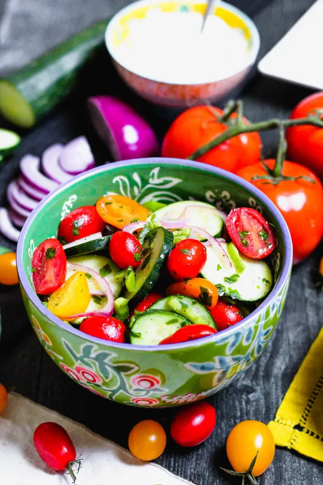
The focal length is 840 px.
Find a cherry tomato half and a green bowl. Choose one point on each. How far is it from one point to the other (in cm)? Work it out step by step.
Cherry tomato half: pixel (189, 334), depth ≈ 43.3 cm
Green bowl: pixel (154, 362), depth ≈ 42.6 cm
Gap across the image ≈ 2.2 cm
Depth gap = 43.3 − 42.6 = 0.7 cm
Distance = √(gap across the image² + depth gap²) = √(2.2² + 0.7²) = 2.3 cm
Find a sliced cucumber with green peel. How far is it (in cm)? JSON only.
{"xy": [150, 262], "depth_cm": 46.9}
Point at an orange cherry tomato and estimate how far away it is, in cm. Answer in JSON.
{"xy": [250, 446], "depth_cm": 46.2}
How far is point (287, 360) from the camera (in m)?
0.529
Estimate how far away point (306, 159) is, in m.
0.647
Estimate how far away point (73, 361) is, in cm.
44.4
